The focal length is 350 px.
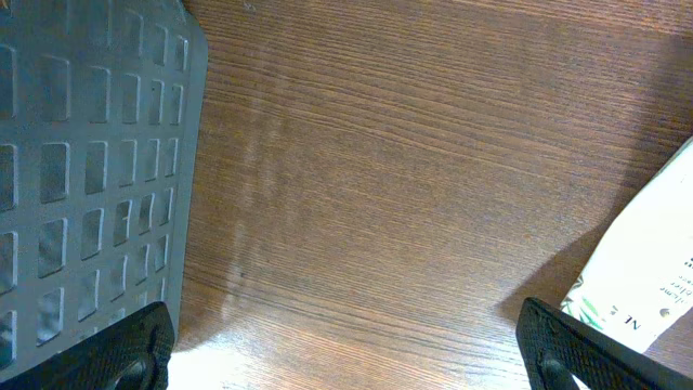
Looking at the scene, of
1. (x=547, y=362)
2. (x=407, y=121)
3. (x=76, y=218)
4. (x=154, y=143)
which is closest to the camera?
(x=547, y=362)

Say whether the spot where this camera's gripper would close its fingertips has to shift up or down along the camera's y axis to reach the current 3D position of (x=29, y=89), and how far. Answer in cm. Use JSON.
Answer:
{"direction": "up", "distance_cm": 7.8}

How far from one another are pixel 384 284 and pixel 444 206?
0.265ft

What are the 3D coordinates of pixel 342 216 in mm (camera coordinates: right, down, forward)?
(-4, 17, 290)

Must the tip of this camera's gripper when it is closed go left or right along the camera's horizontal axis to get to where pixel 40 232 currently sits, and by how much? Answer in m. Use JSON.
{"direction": "left", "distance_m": 0.142}

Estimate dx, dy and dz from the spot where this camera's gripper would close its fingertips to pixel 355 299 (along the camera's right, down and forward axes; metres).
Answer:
(0.008, 0.054, 0.202)

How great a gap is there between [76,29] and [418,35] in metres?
0.207

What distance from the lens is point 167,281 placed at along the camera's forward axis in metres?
0.296

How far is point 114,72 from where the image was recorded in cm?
19.0

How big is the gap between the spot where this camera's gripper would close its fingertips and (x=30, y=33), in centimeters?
16.7

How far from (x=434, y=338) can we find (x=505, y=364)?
0.191ft

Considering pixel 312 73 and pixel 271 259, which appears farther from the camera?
pixel 271 259

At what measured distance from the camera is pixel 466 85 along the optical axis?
10.12 inches

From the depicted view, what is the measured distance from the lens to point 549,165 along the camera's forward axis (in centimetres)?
25.3

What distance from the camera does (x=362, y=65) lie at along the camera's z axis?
27.0 centimetres

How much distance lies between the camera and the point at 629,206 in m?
0.243

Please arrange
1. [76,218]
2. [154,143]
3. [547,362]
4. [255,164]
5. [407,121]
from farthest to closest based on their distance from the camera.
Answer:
[255,164] > [407,121] > [154,143] > [76,218] > [547,362]

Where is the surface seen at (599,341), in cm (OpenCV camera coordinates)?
(5.0, 2.9, 6.9)

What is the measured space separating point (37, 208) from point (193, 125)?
15.0cm

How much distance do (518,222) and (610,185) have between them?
0.066 meters

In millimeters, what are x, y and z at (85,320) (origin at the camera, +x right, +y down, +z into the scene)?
(-152, 72, 201)

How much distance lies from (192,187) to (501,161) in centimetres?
25.7

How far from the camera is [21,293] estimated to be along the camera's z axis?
15.8cm

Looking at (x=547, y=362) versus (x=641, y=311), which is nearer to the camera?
(x=547, y=362)

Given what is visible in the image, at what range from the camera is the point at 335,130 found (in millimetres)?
281

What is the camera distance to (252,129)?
294 mm
